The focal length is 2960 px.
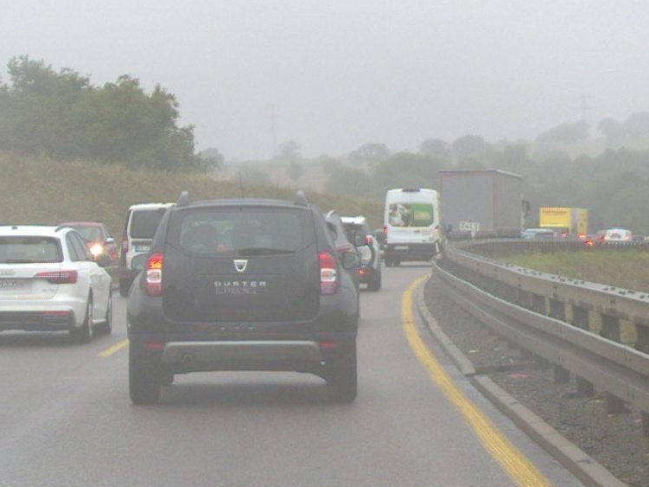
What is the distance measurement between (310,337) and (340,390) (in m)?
0.49

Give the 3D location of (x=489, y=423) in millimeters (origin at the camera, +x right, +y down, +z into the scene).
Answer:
(1153, 1249, 20749)

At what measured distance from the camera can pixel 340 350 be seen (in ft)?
72.9

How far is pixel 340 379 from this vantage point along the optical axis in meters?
22.4

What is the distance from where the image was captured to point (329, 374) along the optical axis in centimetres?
2253

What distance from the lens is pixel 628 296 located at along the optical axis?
19.6m

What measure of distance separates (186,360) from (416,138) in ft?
7.90

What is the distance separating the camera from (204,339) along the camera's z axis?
73.2ft

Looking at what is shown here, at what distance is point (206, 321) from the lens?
22.4 meters

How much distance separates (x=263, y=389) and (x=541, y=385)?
8.37 ft

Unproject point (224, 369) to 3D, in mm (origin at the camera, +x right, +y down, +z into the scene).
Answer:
(-781, 972, 23005)

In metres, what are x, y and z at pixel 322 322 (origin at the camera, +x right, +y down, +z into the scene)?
(-0.01, 0.59, 22.39)

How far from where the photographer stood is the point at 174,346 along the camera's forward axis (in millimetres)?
22356

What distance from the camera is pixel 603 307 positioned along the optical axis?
21.9 meters

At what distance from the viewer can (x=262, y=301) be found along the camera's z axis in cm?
2219

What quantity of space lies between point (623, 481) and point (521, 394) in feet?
23.4
